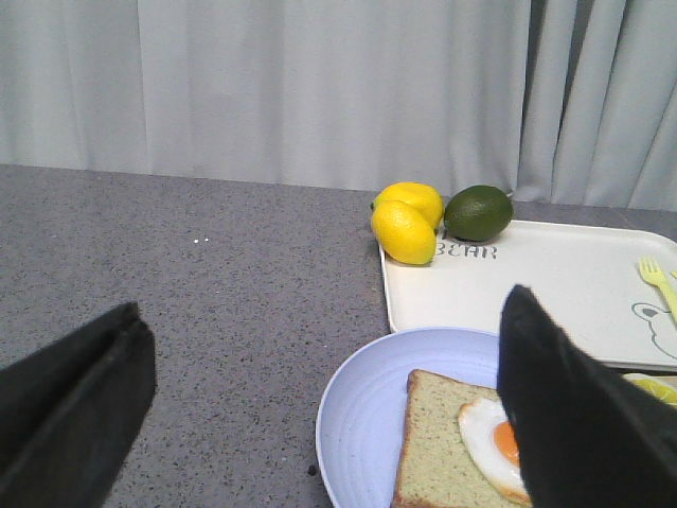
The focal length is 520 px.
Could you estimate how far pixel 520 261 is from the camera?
0.605 m

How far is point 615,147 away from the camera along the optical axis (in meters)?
0.732

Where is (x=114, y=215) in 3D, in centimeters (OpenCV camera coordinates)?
(-26.5, -4.5, 61.8)

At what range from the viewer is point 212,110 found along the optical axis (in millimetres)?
680

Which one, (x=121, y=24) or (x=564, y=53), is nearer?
(x=121, y=24)

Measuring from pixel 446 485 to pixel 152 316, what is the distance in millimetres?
284

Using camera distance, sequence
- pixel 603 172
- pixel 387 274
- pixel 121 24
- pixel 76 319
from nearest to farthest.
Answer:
pixel 76 319
pixel 387 274
pixel 121 24
pixel 603 172

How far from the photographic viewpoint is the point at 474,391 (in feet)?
1.250

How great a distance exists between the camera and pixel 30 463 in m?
0.067

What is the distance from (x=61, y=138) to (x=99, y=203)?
0.129 metres

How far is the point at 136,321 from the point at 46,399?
24 millimetres

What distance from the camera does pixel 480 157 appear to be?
2.430 feet

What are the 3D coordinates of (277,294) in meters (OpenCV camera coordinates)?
(-0.060, 0.039, 0.510)

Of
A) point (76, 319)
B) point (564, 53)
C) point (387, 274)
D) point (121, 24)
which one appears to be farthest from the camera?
point (564, 53)

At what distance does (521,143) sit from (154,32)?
505 mm

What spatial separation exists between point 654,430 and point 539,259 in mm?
580

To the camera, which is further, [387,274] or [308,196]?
[308,196]

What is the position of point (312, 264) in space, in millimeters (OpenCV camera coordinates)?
(-29, 11, 564)

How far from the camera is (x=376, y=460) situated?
0.351 m

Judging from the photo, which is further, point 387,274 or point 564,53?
point 564,53

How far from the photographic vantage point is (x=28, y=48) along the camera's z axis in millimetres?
635

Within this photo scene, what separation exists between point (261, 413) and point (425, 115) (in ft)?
1.556

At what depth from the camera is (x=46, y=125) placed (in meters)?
0.687
